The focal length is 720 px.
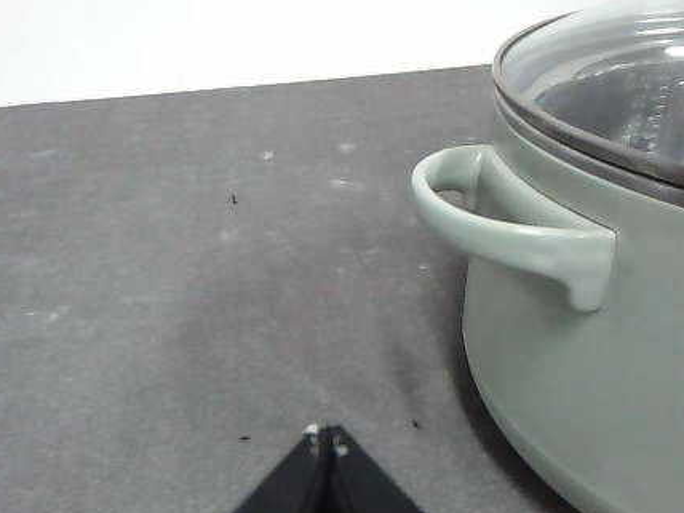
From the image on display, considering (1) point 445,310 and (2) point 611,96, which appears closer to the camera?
(2) point 611,96

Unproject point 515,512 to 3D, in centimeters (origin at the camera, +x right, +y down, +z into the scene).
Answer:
(6.4, 9.5, 26.5)

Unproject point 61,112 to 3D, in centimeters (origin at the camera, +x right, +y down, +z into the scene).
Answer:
(-27.2, -13.9, 71.2)

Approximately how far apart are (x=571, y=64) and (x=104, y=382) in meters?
0.252

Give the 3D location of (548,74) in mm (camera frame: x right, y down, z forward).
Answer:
(82, -72, 296)

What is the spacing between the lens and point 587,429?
223mm

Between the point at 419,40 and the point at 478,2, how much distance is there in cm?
6.9

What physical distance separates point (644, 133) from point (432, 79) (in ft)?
1.415

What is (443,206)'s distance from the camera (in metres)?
0.209

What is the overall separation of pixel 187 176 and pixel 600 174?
41.0 cm

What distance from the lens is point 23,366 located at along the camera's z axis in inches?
13.92

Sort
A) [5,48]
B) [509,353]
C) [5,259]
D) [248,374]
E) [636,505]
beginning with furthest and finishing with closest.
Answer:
[5,48] → [5,259] → [248,374] → [509,353] → [636,505]

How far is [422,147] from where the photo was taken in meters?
0.587

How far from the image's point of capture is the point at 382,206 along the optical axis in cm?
49.6

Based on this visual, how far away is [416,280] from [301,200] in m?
0.134

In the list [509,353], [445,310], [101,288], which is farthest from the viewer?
[101,288]

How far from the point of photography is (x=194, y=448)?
0.984 ft

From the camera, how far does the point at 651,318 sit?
0.634 feet

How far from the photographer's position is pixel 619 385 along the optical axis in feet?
0.683

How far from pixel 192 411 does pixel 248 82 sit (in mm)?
515

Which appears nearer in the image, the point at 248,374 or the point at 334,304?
the point at 248,374

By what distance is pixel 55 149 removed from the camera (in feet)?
2.040

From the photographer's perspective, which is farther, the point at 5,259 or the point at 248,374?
the point at 5,259
